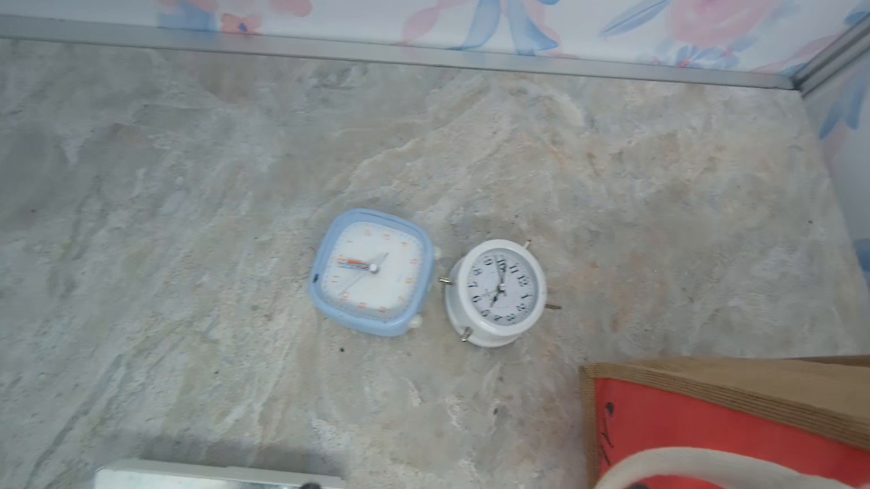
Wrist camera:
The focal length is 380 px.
Query: Jaw opening for the blue square alarm clock seen at x=371, y=278? [mm] Reply in plain English.
Result: roughly 94 mm
Query: What depth would a depth sensor at the camera report for the blue square alarm clock seen at x=371, y=278? [mm] Reply in plain English.
Result: Somewhere near 314 mm.
